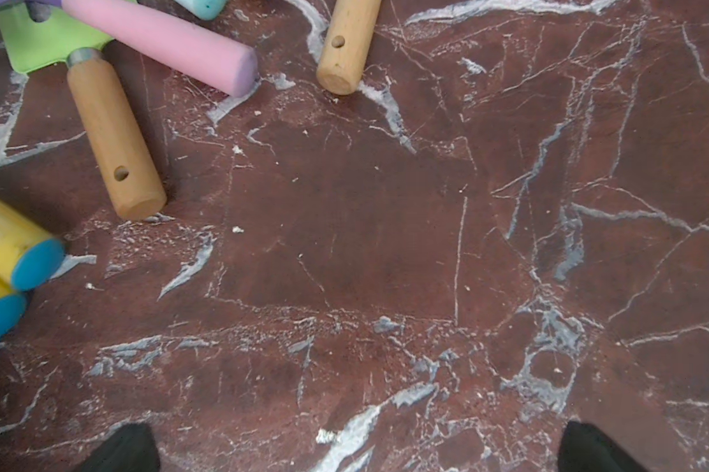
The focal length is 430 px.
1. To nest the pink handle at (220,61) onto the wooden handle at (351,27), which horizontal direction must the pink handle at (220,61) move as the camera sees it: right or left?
Right
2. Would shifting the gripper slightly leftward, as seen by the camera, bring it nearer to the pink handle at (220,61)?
Yes
